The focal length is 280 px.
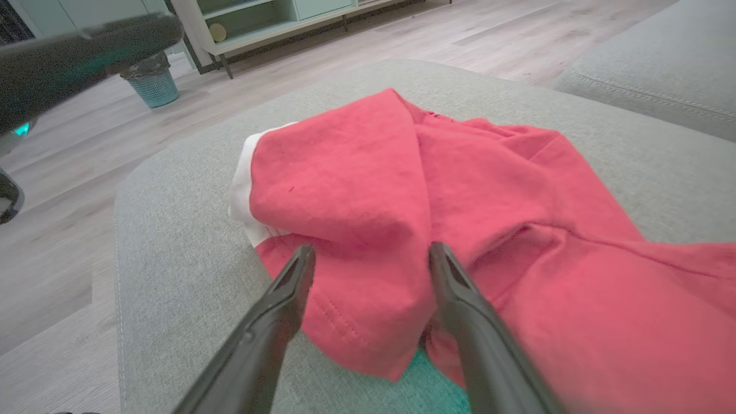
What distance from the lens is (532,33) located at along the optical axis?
1.570 m

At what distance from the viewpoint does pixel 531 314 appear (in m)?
0.084

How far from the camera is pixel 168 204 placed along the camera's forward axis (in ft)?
0.886

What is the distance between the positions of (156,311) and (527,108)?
357mm

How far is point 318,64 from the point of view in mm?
1676

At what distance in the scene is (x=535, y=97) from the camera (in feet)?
0.961

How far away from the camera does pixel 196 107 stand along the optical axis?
4.736 feet

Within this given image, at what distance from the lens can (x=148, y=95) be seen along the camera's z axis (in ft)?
4.815

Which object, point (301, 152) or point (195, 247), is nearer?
point (301, 152)

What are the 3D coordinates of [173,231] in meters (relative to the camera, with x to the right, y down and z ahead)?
(-0.168, 0.001, 0.241)

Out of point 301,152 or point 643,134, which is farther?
point 643,134

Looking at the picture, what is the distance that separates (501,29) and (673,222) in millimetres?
2048

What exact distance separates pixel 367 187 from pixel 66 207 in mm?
1373

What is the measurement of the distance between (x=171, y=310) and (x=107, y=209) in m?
1.029

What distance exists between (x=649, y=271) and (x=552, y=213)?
3.5 cm

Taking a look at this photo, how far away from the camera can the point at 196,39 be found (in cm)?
160.0

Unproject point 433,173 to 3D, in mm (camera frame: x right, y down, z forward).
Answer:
(27, -23, 116)

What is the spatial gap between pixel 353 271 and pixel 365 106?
0.084 metres

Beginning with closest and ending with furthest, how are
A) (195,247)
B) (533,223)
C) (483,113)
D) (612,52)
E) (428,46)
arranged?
(533,223), (195,247), (483,113), (612,52), (428,46)

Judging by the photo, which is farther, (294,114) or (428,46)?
(428,46)

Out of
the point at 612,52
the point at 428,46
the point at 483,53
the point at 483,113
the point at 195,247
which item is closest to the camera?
the point at 195,247

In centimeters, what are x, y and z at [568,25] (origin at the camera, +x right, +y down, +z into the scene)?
(118.5, -121.5, 160.7)

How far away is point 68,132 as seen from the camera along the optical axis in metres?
1.499
